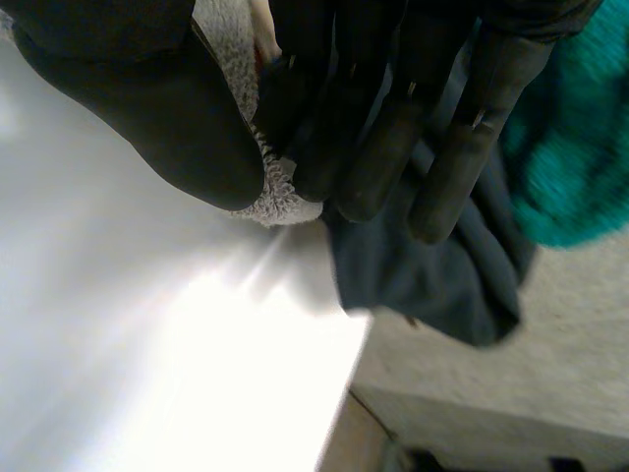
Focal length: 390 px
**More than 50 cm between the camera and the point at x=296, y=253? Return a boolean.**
false

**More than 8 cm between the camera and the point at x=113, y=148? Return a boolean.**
true

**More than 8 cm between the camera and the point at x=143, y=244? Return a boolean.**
true

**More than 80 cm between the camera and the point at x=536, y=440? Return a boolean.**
true

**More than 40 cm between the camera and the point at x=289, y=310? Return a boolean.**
false

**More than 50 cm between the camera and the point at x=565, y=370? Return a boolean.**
true

